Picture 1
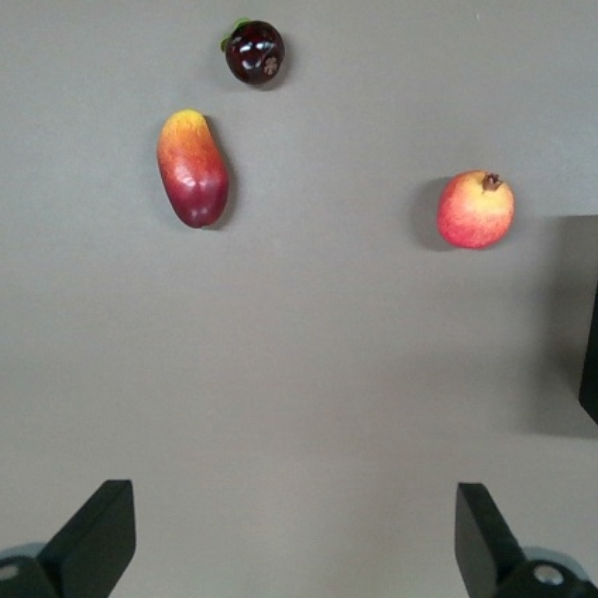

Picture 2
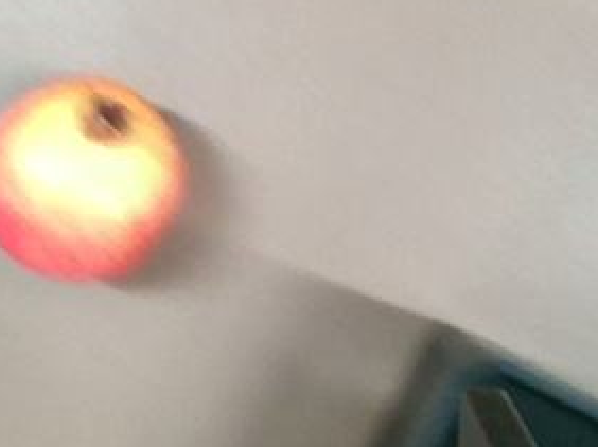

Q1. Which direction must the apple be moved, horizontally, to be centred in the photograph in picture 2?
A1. right

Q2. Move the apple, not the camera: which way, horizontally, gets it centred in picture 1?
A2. left

